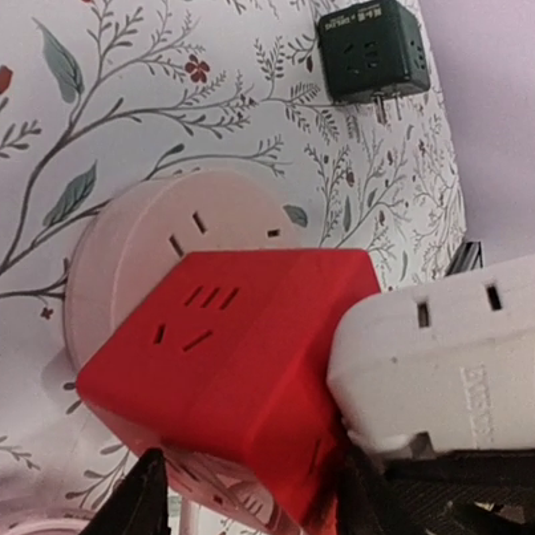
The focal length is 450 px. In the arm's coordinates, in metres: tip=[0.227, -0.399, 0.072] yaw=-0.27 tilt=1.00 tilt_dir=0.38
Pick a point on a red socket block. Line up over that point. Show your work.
Red socket block: at (210, 376)
Where the gripper would land: (253, 472)
Offset right in the image ~ -0.007 m
Offset up in the image ~ 0.023 m
Image right, in the arm's axes = (cos(yaw), sin(yaw)) = (cos(-0.27), sin(-0.27)) = (0.964, -0.267)
Image up, in the arm's axes = (-sin(yaw), cos(yaw)) = (0.267, 0.964)
Move = offset right * image right + offset up * image up = -0.007 * (0.964, -0.267) + 0.023 * (0.267, 0.964) = (-0.001, 0.024) m
Target = tip + move = (0.227, -0.399) + (-0.001, 0.024) = (0.226, -0.375) m
Distance to move = sqrt((-0.001)**2 + 0.024**2) = 0.024 m
Lined up already (within 0.02 m)? 0.024 >= 0.02, so no
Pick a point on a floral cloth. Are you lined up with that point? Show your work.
Floral cloth: at (27, 71)
Where the gripper would land: (253, 472)
Offset right in the image ~ -0.026 m
Offset up in the image ~ 0.110 m
Image right, in the arm's axes = (cos(yaw), sin(yaw)) = (cos(-0.27), sin(-0.27)) = (0.964, -0.267)
Image up, in the arm's axes = (-sin(yaw), cos(yaw)) = (0.267, 0.964)
Move = offset right * image right + offset up * image up = -0.026 * (0.964, -0.267) + 0.110 * (0.267, 0.964) = (0.004, 0.113) m
Target = tip + move = (0.227, -0.399) + (0.004, 0.113) = (0.231, -0.286) m
Distance to move = sqrt(0.004**2 + 0.113**2) = 0.113 m
Lined up (within 0.02 m)? 0.113 >= 0.02, so no
